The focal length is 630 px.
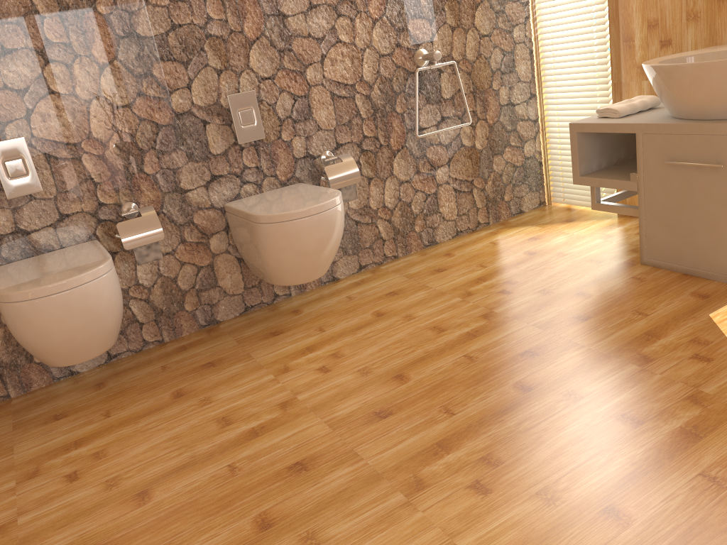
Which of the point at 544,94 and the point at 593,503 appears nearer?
the point at 593,503

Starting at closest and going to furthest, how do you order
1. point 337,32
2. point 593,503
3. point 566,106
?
point 593,503, point 337,32, point 566,106

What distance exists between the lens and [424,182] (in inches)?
123

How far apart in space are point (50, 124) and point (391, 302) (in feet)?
4.80

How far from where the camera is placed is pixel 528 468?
152 centimetres

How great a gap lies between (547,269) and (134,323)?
1.74 meters

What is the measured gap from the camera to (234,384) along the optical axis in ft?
7.20

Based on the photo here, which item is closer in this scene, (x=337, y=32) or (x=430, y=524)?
(x=430, y=524)

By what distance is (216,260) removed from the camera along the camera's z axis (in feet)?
8.80

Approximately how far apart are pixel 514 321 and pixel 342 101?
1.27 metres

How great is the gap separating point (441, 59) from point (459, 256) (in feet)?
3.12

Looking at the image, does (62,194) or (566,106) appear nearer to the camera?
(62,194)

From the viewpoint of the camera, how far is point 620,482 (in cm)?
142

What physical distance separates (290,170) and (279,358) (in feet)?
2.89

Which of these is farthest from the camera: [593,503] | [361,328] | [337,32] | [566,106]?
[566,106]

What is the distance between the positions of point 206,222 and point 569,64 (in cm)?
198

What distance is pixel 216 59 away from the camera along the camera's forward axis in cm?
251

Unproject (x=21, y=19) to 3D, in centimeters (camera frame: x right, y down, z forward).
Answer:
(-117, -87, 216)

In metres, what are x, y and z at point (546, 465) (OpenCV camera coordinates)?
(0.44, 0.47, 1.51)

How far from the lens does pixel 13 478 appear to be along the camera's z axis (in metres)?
1.88

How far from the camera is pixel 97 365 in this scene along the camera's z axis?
8.28 feet

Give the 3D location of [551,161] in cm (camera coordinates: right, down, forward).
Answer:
(105, -62, 352)

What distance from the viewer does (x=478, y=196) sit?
3.32 meters
